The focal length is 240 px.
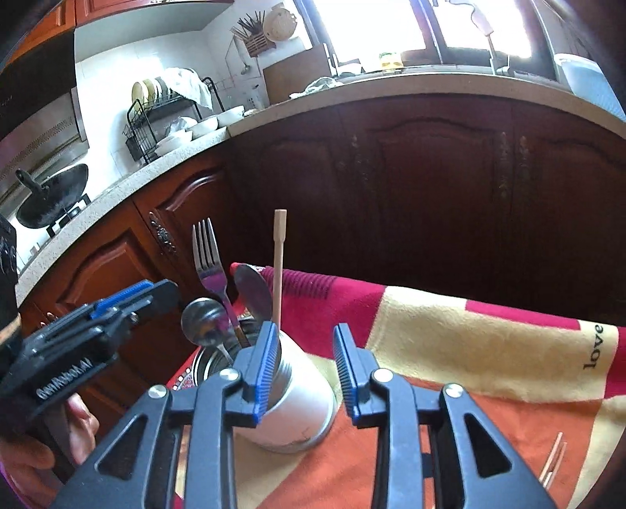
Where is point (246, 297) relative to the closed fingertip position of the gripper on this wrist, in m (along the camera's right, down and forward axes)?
(-0.042, -0.015, 0.046)

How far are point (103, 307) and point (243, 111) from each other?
1.090 m

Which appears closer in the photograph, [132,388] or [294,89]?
[132,388]

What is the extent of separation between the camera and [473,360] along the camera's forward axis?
0.186 meters

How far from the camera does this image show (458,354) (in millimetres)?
197

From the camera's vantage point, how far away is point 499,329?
0.575 ft

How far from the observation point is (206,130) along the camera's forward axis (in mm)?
806

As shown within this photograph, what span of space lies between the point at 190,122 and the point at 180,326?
2.877 feet

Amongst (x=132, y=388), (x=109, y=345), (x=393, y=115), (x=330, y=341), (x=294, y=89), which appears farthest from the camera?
(x=294, y=89)

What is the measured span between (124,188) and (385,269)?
79.2 centimetres

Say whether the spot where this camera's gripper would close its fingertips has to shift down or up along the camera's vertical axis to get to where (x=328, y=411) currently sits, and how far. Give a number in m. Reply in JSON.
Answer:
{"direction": "down", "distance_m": 0.104}

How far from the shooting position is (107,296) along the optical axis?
48.6cm

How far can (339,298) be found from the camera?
284 millimetres

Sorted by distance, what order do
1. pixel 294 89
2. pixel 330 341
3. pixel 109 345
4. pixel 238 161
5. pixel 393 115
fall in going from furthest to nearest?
1. pixel 294 89
2. pixel 238 161
3. pixel 393 115
4. pixel 330 341
5. pixel 109 345

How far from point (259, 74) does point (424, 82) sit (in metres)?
1.077

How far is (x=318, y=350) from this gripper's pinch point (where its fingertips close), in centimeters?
16.2

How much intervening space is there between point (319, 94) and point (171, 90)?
79.7 centimetres

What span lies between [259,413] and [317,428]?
157mm

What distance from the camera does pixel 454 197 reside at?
46.4 cm

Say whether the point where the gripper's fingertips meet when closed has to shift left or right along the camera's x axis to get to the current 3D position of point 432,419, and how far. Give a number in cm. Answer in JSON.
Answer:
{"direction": "right", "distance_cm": 4.4}

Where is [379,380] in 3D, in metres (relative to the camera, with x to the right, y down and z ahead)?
(0.028, 0.040, 0.075)

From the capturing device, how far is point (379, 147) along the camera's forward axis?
1.634 feet

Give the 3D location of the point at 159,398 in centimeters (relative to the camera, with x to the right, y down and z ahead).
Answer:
(-4.7, 4.3, 6.1)

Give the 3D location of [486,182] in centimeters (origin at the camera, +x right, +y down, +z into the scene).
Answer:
(41.1, -19.0, 39.0)

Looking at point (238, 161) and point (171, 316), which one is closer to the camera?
point (171, 316)

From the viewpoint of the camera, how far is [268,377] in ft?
0.287

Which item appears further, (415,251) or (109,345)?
(415,251)
